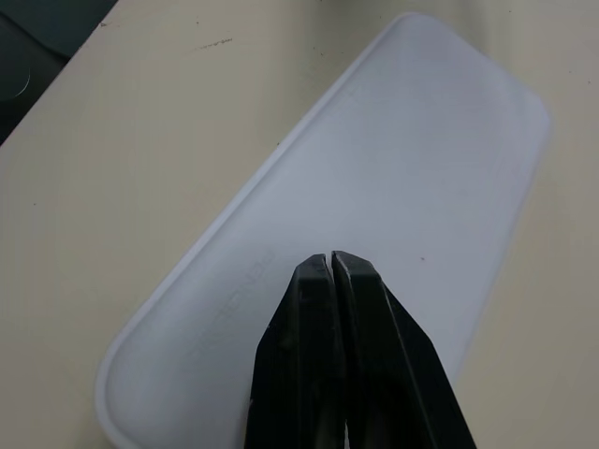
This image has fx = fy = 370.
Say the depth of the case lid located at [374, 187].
roughly 0.131 meters
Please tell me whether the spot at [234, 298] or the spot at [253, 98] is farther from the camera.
the spot at [253, 98]
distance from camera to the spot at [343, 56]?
roughly 0.158 meters
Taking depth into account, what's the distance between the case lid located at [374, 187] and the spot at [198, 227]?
roughly 0.062 meters
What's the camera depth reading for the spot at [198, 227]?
roughly 0.112 meters
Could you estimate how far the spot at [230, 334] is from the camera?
roughly 0.102 meters
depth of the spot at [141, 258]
roughly 0.106 meters
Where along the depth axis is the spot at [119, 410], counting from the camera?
roughly 0.090 meters
